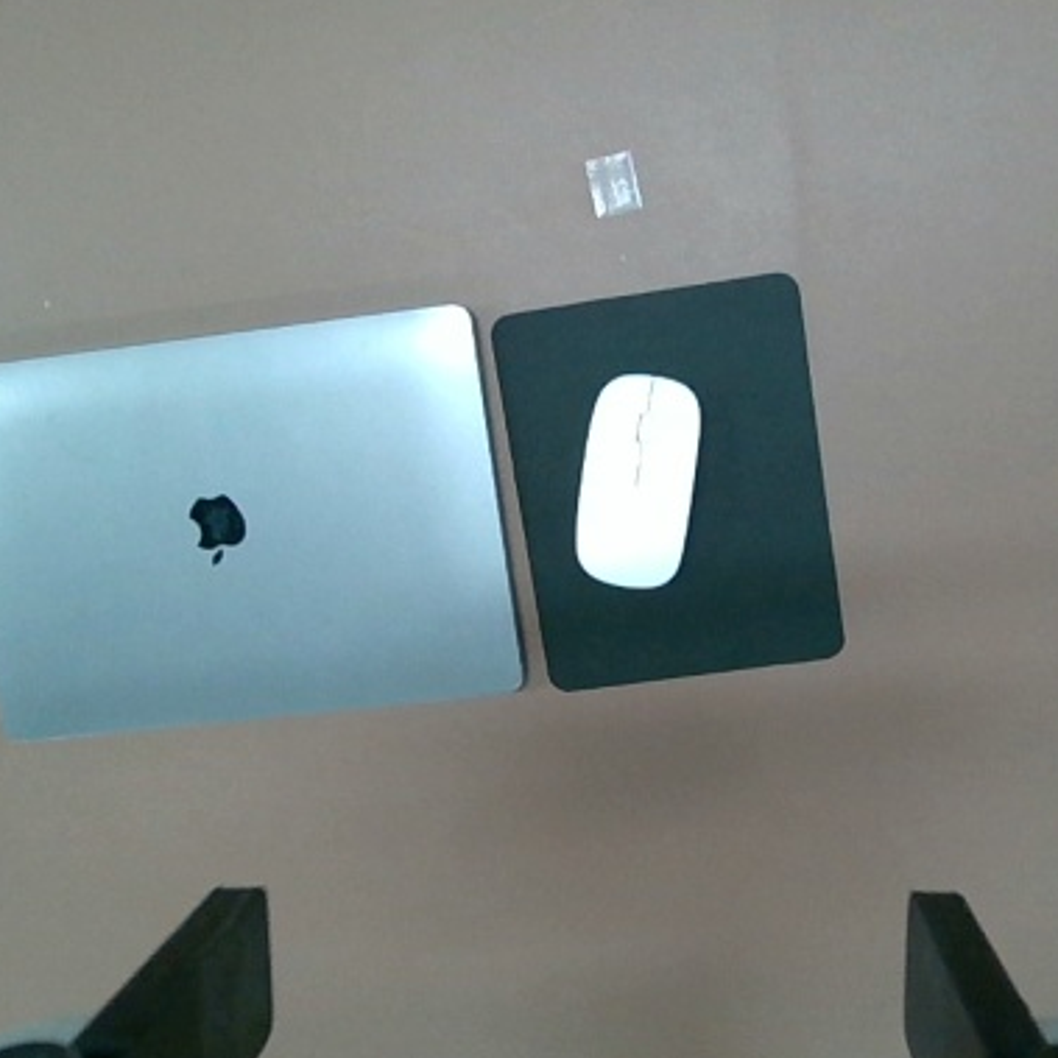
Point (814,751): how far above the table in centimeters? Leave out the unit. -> 0.0
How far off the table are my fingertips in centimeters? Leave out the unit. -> 42.1
